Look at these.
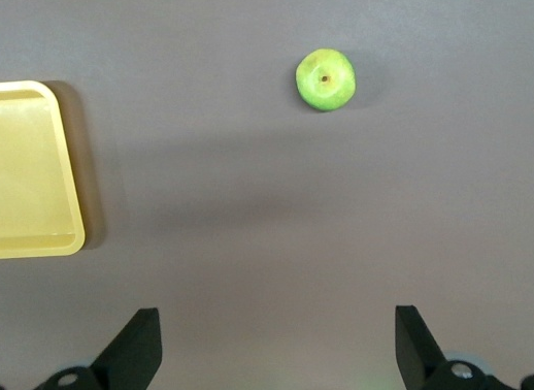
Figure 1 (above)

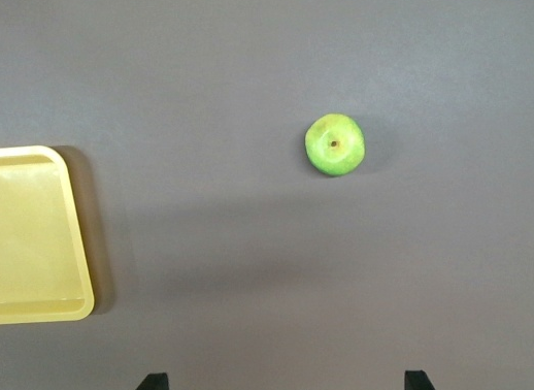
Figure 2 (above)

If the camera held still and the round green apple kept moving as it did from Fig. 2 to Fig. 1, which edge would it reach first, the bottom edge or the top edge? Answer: The top edge
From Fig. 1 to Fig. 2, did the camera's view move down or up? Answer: Up
